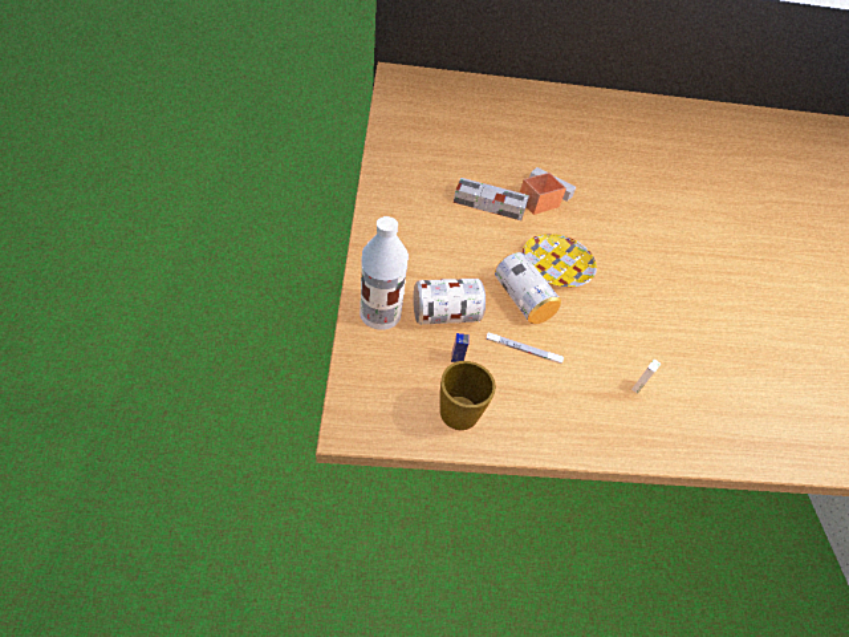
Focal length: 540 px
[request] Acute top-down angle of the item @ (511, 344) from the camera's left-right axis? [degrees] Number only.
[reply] 18
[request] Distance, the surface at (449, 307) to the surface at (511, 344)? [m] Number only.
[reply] 0.13
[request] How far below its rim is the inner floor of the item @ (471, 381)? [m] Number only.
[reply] 0.08
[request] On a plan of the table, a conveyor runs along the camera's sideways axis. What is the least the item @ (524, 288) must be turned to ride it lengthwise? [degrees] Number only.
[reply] 64
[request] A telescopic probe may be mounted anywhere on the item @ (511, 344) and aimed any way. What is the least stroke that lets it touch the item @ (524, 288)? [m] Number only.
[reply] 0.04
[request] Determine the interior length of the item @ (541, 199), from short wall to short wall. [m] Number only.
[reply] 0.06
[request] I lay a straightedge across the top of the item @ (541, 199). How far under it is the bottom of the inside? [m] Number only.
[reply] 0.05
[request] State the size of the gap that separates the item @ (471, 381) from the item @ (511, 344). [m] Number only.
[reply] 0.12
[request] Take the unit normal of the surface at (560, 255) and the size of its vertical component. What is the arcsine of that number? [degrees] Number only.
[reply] 90
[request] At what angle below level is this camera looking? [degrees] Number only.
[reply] 50
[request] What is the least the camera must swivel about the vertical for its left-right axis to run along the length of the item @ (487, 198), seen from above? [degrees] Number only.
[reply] 16
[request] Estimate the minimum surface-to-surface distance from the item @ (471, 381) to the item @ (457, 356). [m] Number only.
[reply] 0.05
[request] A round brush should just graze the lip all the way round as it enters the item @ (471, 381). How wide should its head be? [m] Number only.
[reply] 0.07
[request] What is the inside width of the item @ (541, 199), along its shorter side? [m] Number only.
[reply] 0.05
